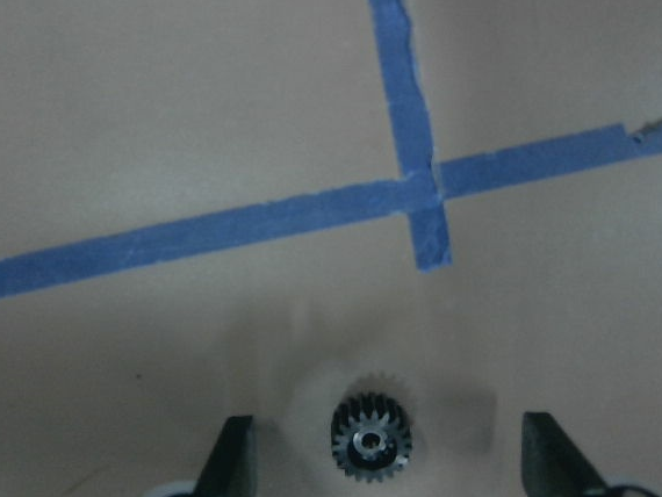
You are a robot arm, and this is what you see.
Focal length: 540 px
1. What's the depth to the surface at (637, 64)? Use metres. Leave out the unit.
0.135
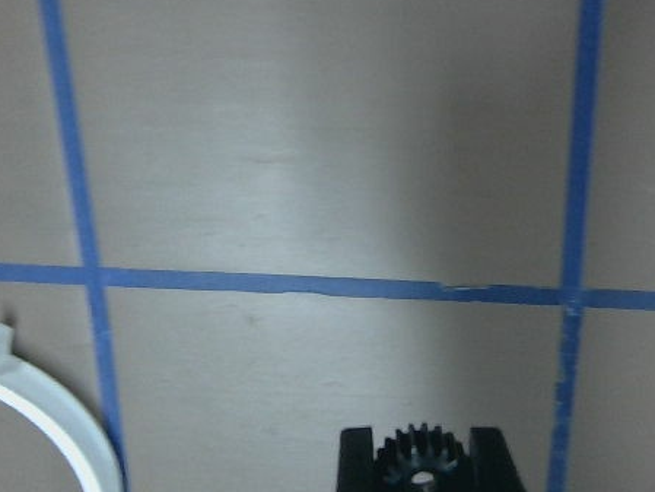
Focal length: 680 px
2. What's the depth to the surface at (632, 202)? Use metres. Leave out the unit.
0.306
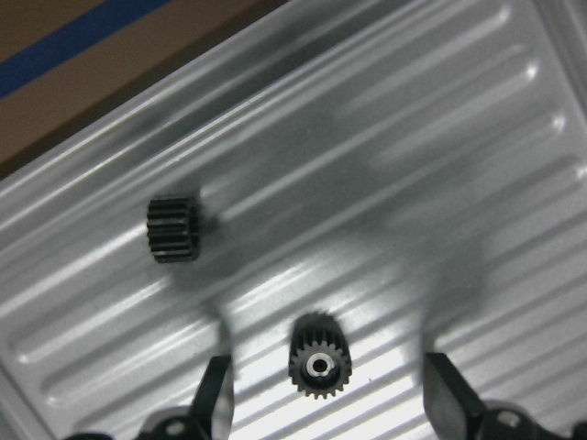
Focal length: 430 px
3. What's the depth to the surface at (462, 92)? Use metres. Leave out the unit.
0.140
